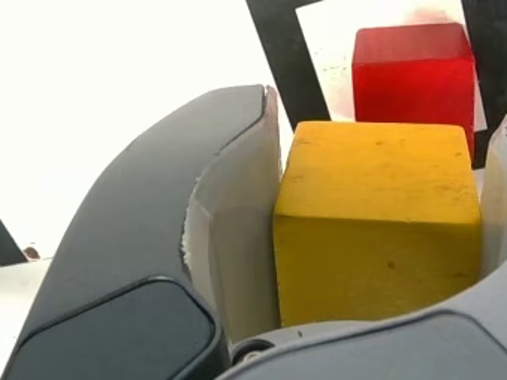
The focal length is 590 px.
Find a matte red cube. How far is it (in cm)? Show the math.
Position in the image: (415, 71)
Endpoints: (353, 89), (473, 89)
Apparent size = 473 - 353 = 120 px
Real size ≈ 3.8 cm
Depth = focal length · real size / apparent size = 590 · 3.8 / 120 = 18.7 cm
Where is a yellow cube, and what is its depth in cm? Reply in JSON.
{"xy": [377, 225], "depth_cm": 10.6}
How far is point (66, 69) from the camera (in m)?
0.26
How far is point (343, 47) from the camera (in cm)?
23.4
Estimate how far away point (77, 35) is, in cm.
25.1
